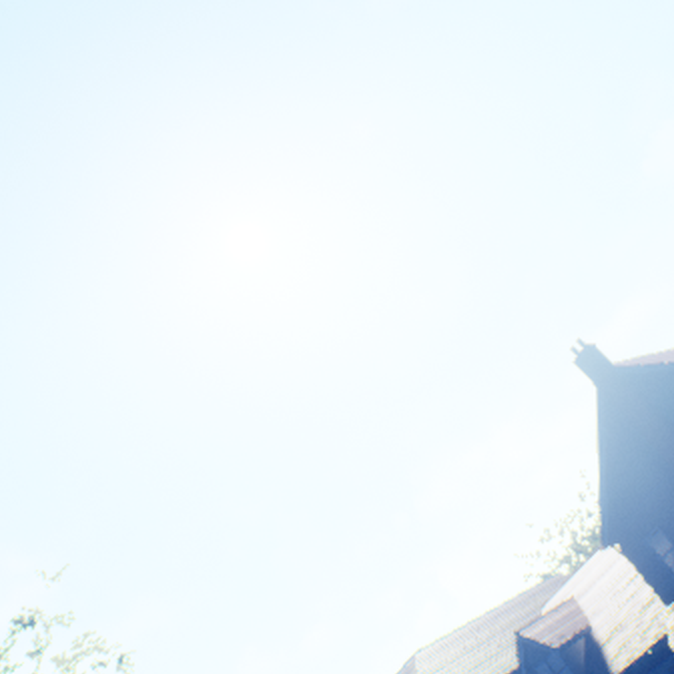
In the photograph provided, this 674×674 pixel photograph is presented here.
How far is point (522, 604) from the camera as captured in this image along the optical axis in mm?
49623

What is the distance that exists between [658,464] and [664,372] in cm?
350

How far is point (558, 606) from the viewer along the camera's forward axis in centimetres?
3216

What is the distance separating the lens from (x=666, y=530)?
952 inches

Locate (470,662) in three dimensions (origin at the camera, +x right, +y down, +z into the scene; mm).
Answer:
(8568, 19723, 42786)

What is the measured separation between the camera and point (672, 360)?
22752 mm

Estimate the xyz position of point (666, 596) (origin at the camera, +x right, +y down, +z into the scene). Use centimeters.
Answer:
(1236, 939, 2459)

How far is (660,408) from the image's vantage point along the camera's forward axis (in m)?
23.6

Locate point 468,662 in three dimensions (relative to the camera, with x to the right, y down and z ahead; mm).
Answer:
(8451, 19737, 42830)

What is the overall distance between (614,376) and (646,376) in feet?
3.76

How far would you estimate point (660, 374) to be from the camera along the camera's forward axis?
23.4 meters

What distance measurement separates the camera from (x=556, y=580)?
52.8 meters

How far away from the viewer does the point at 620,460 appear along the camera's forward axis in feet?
83.1

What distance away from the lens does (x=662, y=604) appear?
1001 inches

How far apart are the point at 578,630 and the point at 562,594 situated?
456 centimetres
